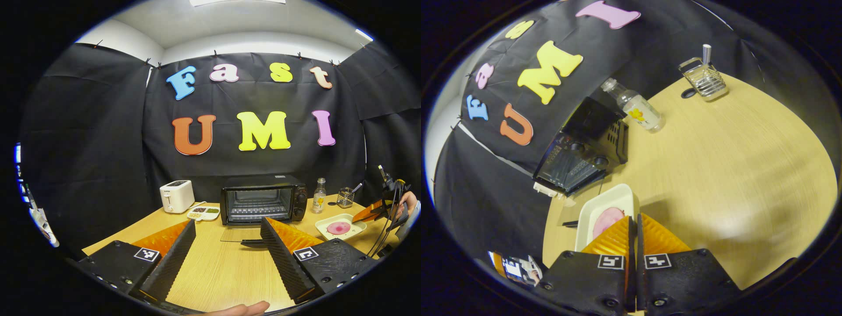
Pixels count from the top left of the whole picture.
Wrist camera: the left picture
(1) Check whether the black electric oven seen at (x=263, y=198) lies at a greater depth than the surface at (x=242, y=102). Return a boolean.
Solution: False
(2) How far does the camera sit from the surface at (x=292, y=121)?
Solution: 77.9 cm
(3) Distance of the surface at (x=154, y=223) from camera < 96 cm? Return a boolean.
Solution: True
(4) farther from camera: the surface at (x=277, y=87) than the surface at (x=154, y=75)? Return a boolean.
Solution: False
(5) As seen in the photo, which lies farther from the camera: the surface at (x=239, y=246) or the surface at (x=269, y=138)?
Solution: The surface at (x=269, y=138)
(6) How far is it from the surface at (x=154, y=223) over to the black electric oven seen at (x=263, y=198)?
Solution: 54.8 cm
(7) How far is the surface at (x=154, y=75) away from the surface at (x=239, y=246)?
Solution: 141.3 cm
